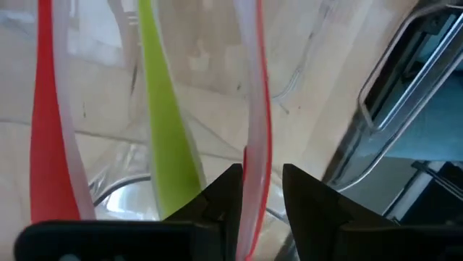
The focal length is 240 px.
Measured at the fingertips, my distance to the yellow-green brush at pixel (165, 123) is 4.7cm.
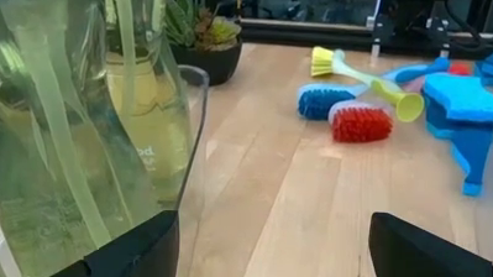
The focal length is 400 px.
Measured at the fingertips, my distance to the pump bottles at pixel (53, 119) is 10.6cm.
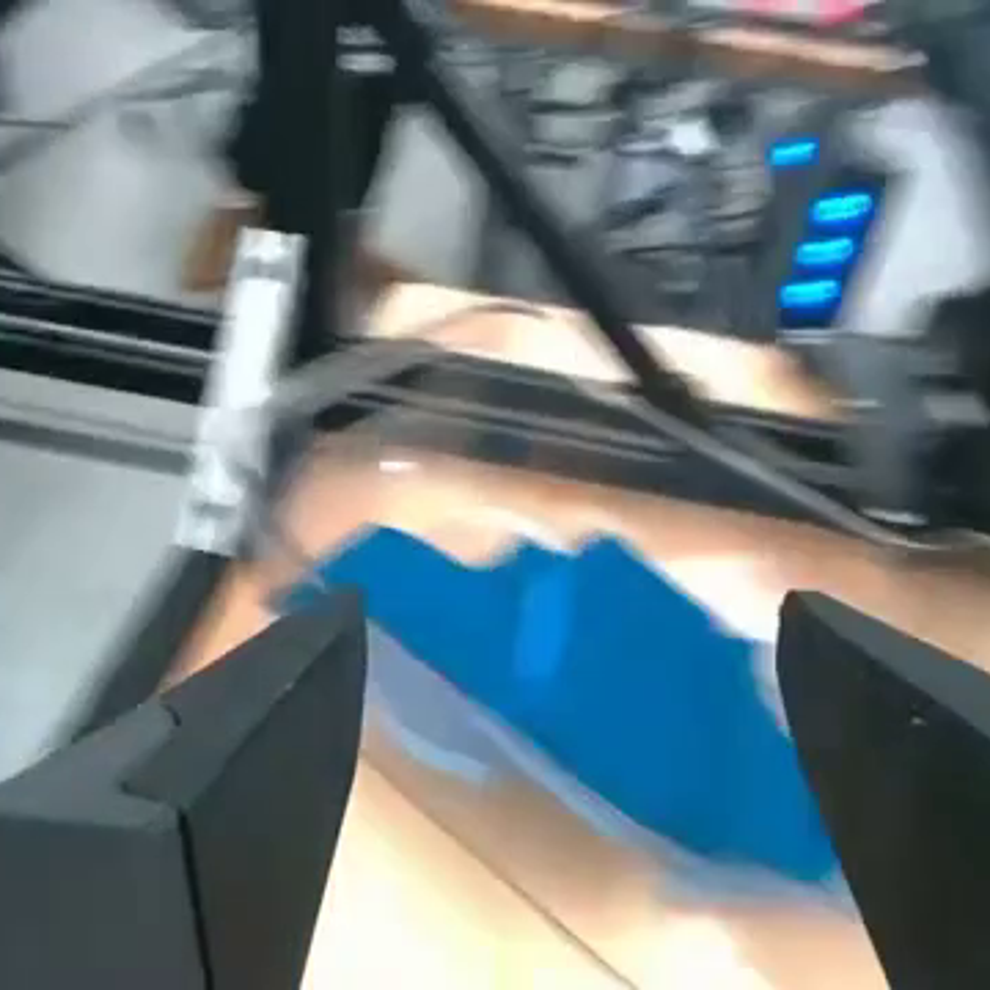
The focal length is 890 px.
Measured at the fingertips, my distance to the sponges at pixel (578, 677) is 24.1cm.
